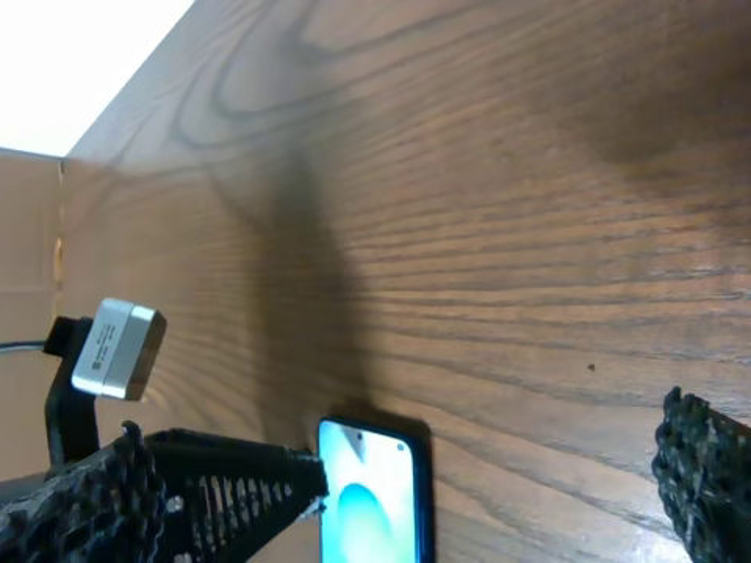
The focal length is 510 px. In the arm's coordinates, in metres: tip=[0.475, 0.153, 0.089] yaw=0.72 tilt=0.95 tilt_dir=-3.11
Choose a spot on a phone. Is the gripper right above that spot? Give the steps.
Phone: at (374, 459)
Spot straight below the gripper: (614, 416)
Offset right in the picture ≈ -0.111 m
Offset up in the picture ≈ -0.031 m
Picture right, in the arm's axes = (cos(yaw), sin(yaw)) = (cos(0.72), sin(0.72)) = (0.752, 0.659)
Picture up, in the arm's axes = (-sin(yaw), cos(yaw)) = (-0.659, 0.752)
Move = offset right * picture right + offset up * picture up = -0.111 * (0.752, 0.659) + (-0.031) * (-0.659, 0.752) = (-0.063, -0.096) m
Target = tip + move = (0.475, 0.153) + (-0.063, -0.096) = (0.412, 0.057) m
Length of the move = sqrt((-0.063)^2 + (-0.096)^2) = 0.115 m
Lined up (within 0.02 m)? 0.115 >= 0.02, so no
